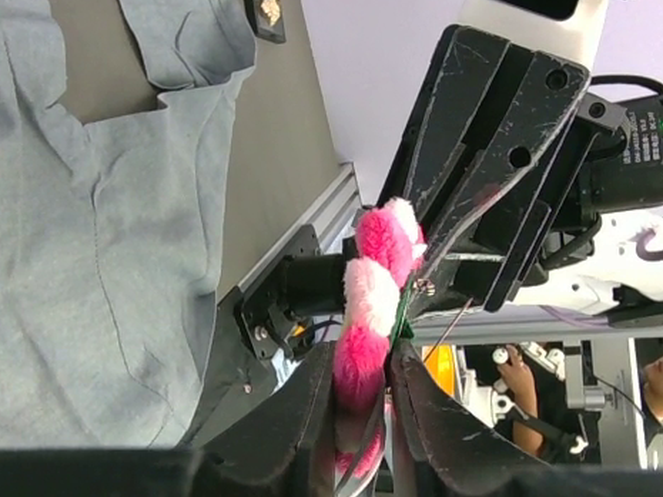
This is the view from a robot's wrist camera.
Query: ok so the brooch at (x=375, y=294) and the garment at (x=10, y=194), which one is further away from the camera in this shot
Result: the garment
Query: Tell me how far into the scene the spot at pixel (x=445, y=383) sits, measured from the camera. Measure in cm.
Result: about 103.6cm
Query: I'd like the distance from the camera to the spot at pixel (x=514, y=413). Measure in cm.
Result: about 139.1cm
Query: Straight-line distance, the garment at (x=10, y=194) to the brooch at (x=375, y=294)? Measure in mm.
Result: about 225mm
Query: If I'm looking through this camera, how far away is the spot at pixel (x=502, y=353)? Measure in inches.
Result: about 56.7in
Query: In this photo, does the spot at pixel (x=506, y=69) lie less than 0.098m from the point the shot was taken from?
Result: no
